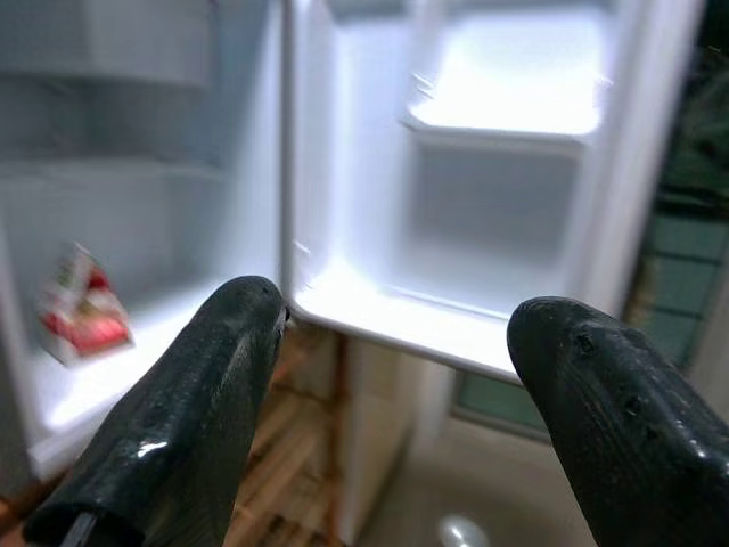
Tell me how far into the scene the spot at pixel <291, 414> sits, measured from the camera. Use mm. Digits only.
725

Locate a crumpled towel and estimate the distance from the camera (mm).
can't see any crumpled towel

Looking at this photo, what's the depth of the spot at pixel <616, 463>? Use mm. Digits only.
66

